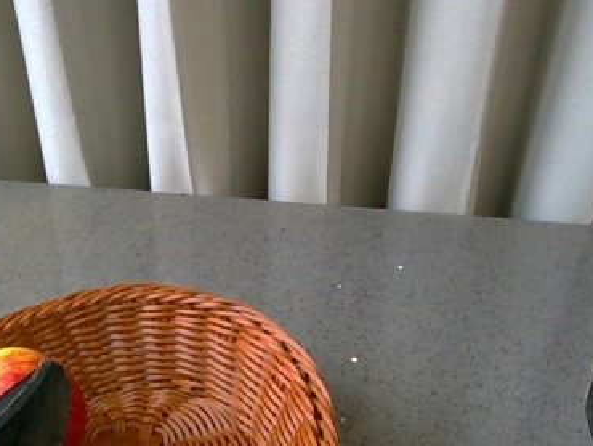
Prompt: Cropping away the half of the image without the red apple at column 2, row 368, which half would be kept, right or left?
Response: left

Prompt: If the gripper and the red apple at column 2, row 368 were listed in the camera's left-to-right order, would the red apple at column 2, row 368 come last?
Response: no

